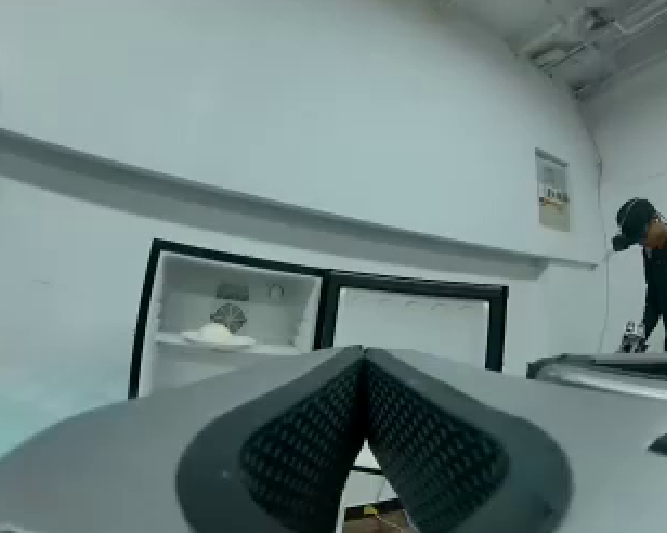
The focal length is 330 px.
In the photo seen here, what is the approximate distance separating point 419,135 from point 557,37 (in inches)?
58.64

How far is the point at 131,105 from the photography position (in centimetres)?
106.4

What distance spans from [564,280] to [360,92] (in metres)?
1.89

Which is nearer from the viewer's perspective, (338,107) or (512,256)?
(338,107)

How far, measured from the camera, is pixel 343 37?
4.400 feet

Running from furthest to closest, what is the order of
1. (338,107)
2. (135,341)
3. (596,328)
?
1. (596,328)
2. (338,107)
3. (135,341)

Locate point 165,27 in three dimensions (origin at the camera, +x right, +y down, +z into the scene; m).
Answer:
(-0.745, -0.951, 1.067)

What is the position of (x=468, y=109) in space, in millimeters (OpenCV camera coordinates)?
(786, -890, 1634)

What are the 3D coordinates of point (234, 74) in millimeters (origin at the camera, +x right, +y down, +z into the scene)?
(-432, -772, 1183)

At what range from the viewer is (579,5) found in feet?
4.21

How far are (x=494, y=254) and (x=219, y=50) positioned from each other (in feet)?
5.89

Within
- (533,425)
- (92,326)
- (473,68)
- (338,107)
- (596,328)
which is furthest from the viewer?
(596,328)

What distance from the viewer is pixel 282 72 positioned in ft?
4.10

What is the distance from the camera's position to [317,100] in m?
1.31

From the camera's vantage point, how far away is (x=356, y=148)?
138.6cm

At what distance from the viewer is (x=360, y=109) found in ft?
4.55

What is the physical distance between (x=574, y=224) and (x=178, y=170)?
249.1 centimetres

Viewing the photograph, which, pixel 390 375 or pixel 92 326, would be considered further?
pixel 92 326

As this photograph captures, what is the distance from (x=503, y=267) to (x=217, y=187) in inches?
63.72

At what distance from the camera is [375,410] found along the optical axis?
11.0 centimetres

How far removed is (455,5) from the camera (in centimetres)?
158.0

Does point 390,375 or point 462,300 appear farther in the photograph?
point 462,300

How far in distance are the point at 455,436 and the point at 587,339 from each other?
2829 millimetres
